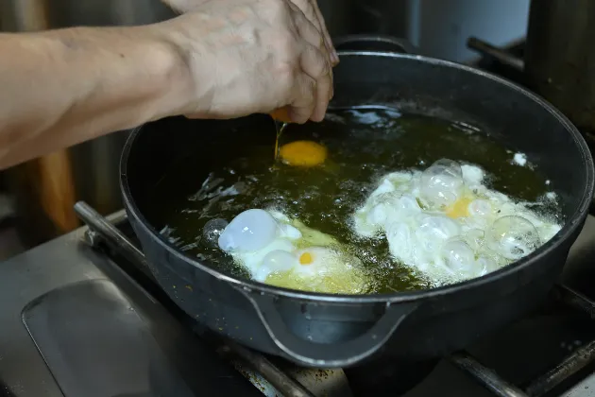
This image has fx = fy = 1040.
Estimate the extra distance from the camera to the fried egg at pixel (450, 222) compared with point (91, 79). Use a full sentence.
In this image, the fried egg at pixel (450, 222) is behind point (91, 79) by roughly 13 cm.
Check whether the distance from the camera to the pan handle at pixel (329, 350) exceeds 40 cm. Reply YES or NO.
YES.
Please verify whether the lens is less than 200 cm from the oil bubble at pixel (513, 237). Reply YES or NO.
YES.
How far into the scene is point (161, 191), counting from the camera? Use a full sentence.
The depth of point (161, 191) is 86 cm.
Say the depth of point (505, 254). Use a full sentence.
From the lens, point (505, 254) is about 78 cm away.
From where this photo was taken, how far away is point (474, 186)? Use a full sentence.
The range from the camera to point (474, 186) is 85 cm.
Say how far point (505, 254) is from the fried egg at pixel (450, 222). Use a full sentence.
In the real scene, point (505, 254) and the fried egg at pixel (450, 222) are separated by 5 cm, point to point.
